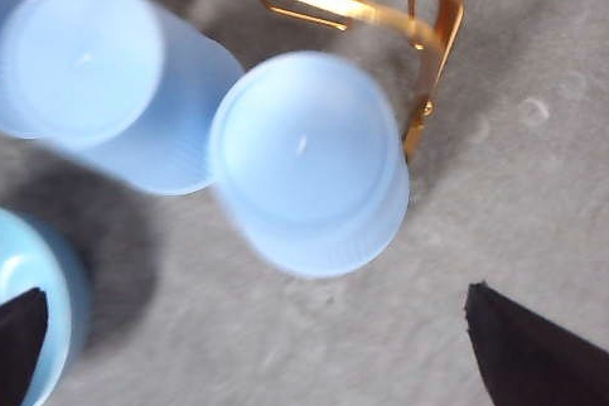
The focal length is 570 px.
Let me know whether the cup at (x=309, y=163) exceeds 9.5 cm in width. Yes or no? No.
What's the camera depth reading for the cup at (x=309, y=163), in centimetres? Roughly 16.6 cm from the viewpoint.
